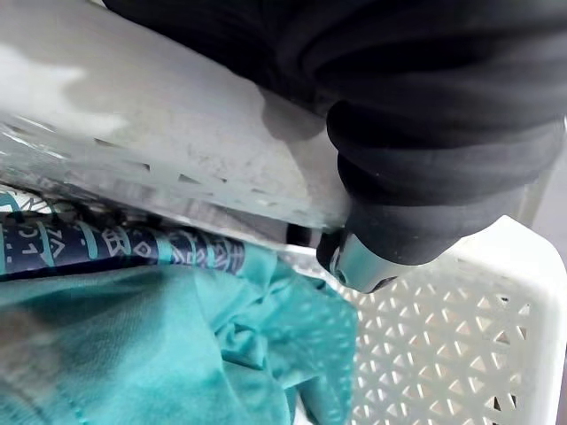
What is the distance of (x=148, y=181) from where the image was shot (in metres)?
0.09

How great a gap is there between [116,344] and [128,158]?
59 mm

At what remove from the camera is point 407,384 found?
173 millimetres

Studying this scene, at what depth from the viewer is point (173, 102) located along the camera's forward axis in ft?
0.21

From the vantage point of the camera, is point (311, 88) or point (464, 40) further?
point (311, 88)

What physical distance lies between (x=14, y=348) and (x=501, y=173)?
135 millimetres

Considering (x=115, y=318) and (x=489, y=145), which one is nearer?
(x=489, y=145)

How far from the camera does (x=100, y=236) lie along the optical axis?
11.3 centimetres

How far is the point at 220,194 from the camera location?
8.7 cm

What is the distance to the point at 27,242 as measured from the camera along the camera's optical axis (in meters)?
0.10

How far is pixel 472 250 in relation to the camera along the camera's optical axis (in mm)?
106

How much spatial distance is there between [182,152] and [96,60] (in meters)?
0.03

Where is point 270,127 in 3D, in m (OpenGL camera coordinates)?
(-0.005, 0.024, -0.069)

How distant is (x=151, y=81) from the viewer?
0.06 metres

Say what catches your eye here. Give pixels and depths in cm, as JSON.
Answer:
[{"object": "teal garment", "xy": [160, 346], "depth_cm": 9.3}]

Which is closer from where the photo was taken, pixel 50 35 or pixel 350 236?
pixel 50 35

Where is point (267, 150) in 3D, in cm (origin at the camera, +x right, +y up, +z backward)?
(-0.6, 1.9, -7.0)
